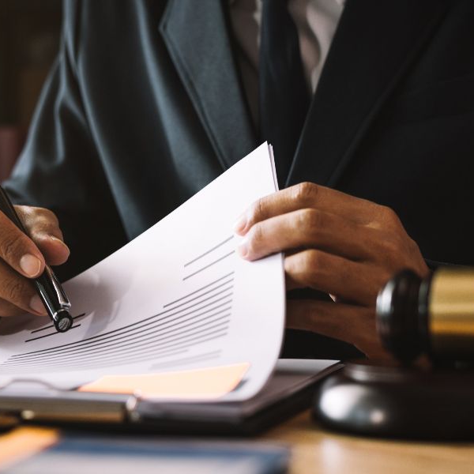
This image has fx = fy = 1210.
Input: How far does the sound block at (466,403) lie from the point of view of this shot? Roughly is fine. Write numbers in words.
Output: Fifty-three centimetres
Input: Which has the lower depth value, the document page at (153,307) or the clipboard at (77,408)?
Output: The clipboard
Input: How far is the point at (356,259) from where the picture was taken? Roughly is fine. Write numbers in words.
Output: Seventy-one centimetres
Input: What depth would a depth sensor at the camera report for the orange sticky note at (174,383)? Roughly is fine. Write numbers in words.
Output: Fifty-eight centimetres
